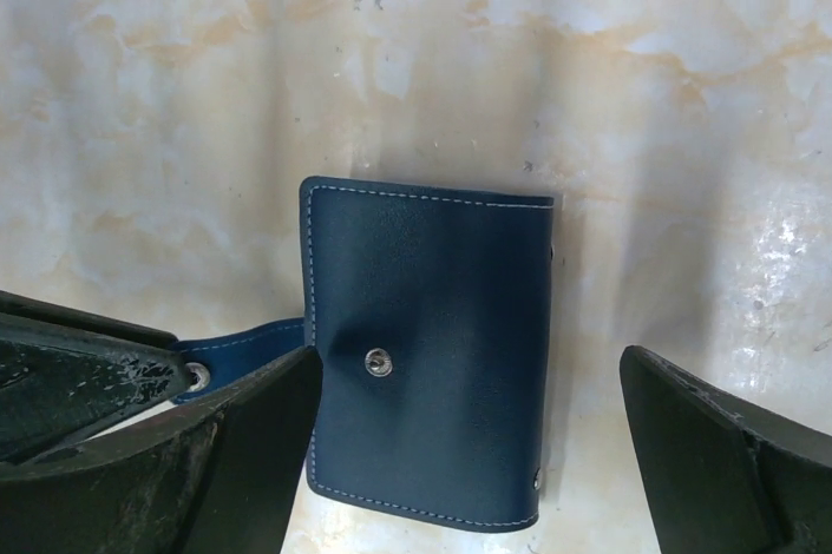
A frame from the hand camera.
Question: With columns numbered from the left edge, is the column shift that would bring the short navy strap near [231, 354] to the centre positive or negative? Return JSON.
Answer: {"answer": "positive"}

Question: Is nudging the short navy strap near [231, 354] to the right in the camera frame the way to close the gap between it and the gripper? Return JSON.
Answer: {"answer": "yes"}

